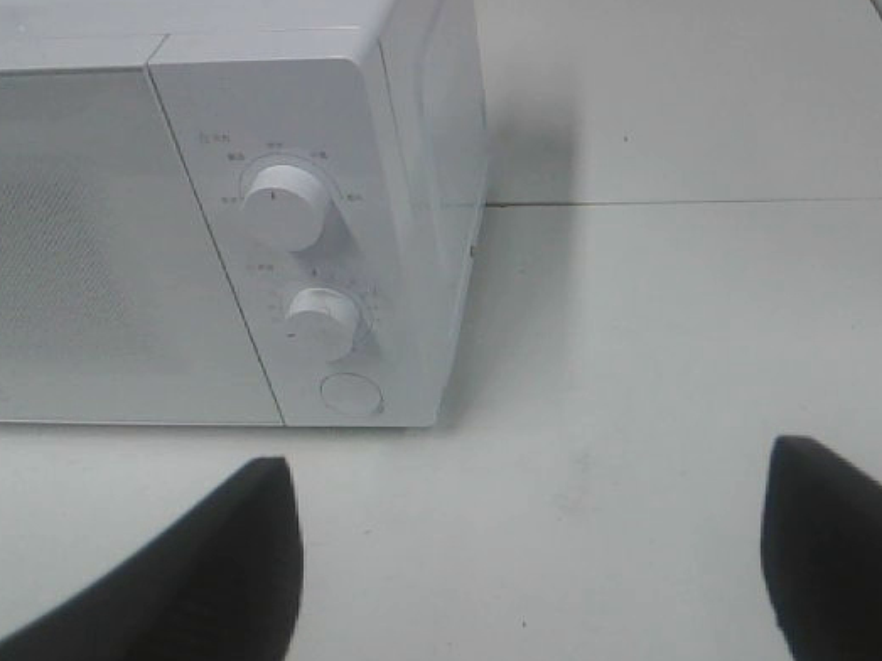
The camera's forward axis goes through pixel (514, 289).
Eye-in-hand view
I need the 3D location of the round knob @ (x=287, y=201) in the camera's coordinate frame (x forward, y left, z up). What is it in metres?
(0.353, 0.095, 0.036)
